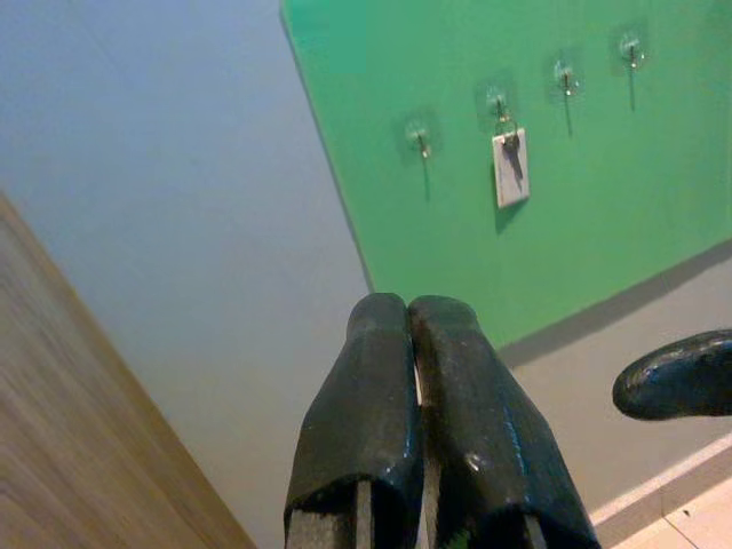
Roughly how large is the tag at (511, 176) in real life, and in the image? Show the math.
Real size ≈ 8.0 cm
Endpoints: (508, 133), (514, 202)
Apparent size = √((514 − 508)² + (202 − 133)²) = 69 px
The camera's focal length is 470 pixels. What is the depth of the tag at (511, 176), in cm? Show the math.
Depth = focal length × real size / apparent size = 470 × 8.0 / 69 = 54.5 cm
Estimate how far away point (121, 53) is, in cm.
38.9
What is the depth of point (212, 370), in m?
0.53
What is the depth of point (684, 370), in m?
0.16
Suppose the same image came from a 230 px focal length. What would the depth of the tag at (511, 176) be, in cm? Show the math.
Depth = focal length × real size / apparent size = 230 × 8.0 / 69 = 26.7 cm
